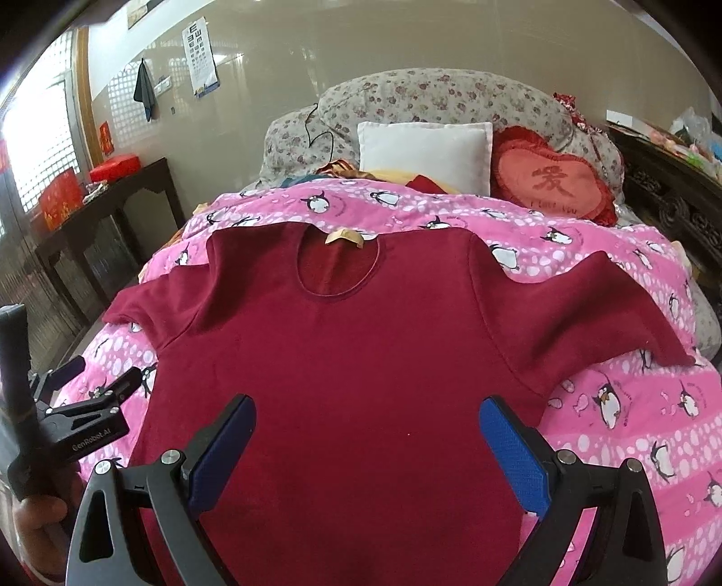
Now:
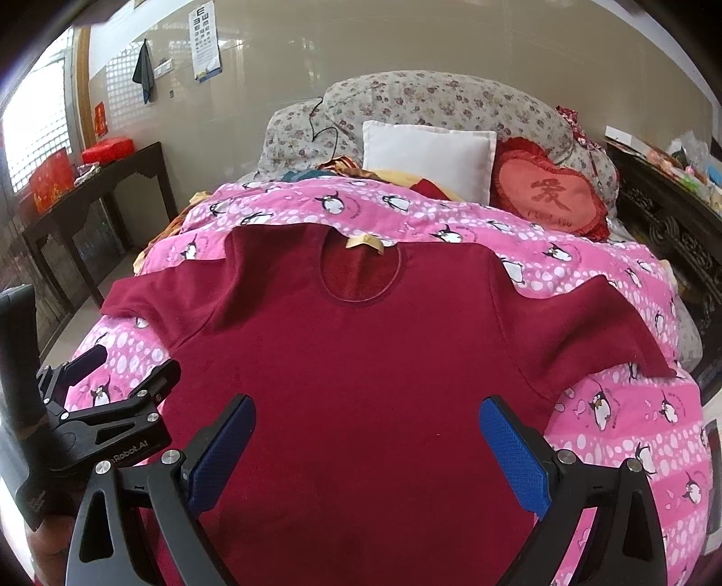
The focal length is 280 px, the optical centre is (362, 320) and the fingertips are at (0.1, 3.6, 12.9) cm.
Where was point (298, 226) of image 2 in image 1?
[277, 225]
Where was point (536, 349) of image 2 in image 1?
[526, 337]
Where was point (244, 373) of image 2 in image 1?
[223, 371]
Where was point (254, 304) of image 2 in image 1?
[235, 304]
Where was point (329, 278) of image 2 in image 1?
[305, 274]
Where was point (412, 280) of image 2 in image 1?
[389, 270]
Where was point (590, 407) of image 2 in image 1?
[595, 402]
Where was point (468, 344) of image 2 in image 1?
[445, 334]
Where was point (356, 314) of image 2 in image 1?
[332, 309]
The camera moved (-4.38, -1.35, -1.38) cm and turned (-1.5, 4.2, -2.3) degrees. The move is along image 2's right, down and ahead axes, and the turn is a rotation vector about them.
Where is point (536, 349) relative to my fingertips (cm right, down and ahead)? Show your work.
Match in image 1: (526, 337)
Lens distortion: too large to triangulate
Depth ≈ 21.2 cm
Right of the camera ≈ 15.5 cm
Down from the camera ≈ 2.6 cm
From the fingertips = (right, down, depth) - fingertips = (15.5, 2.6, 21.2) - (0.1, 3.6, 12.9) = (15.4, -1.0, 8.3) cm
Would closing now pinch that exact spot? no
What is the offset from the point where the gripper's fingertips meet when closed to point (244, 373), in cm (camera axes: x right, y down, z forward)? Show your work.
Match in image 1: (223, 371)
Lens distortion: too large to triangulate
Depth ≈ 25.1 cm
Right of the camera ≈ -11.5 cm
Down from the camera ≈ 5.1 cm
From the fingertips = (right, down, depth) - fingertips = (-11.5, 5.1, 25.1) - (0.1, 3.6, 12.9) = (-11.6, 1.5, 12.2) cm
Would closing now pinch that exact spot? no
